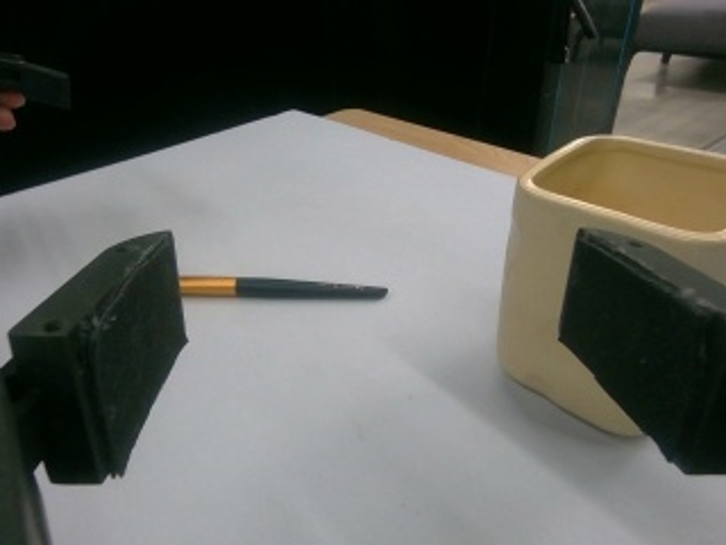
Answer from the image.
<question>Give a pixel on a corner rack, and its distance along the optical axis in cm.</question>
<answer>There isn't a corner rack in this view.</answer>
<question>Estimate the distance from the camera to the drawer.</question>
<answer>I don't see any drawer in this image.</answer>
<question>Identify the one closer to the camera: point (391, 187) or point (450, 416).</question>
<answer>point (450, 416)</answer>
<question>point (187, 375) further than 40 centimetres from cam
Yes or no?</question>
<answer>no</answer>
